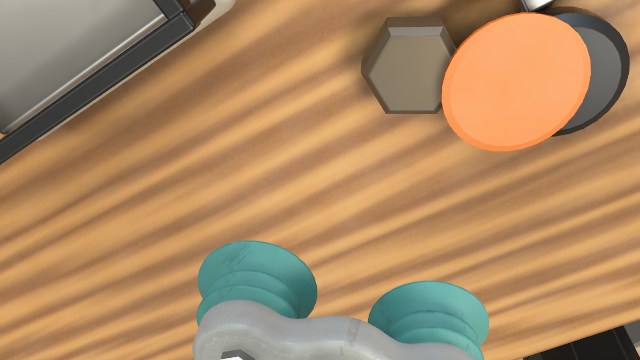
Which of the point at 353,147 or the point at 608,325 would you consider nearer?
the point at 353,147

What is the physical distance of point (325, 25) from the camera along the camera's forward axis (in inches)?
17.23

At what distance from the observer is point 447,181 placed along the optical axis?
503 millimetres

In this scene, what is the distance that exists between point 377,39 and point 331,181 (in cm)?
14.7

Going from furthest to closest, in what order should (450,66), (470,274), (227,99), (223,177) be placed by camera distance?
(470,274) → (223,177) → (227,99) → (450,66)

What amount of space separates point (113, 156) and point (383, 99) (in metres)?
0.266

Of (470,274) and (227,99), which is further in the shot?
(470,274)

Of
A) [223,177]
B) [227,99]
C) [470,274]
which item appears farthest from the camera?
[470,274]

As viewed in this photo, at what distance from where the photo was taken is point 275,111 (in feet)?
1.578

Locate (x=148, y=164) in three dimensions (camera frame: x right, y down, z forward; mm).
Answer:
(-163, -15, 521)

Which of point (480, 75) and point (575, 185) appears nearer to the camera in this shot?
point (480, 75)

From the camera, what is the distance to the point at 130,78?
0.476m

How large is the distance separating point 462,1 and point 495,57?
0.185ft

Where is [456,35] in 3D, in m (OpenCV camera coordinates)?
(0.108, -0.114, 0.433)

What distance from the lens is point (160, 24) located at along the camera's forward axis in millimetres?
342

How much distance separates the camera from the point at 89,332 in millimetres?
654

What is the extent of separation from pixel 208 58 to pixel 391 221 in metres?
0.228

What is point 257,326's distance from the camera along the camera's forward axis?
12.5 centimetres

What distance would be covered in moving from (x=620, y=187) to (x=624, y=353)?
0.773 metres

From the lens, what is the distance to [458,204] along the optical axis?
0.515m

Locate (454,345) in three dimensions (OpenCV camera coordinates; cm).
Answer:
(3.3, 4.0, 13.4)

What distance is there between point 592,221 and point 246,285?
0.468 metres

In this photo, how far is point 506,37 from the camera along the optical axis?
0.387 m
